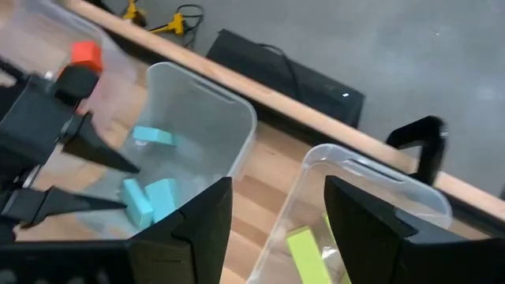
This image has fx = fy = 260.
1. If someone looks at this photo as it is, which side, left or right, should they search for the blue block @ (139, 209)?
left
2. If the yellow-green block @ (311, 267) is towed to the right on screen, is it being pulled toward the blue block @ (139, 209)?
no
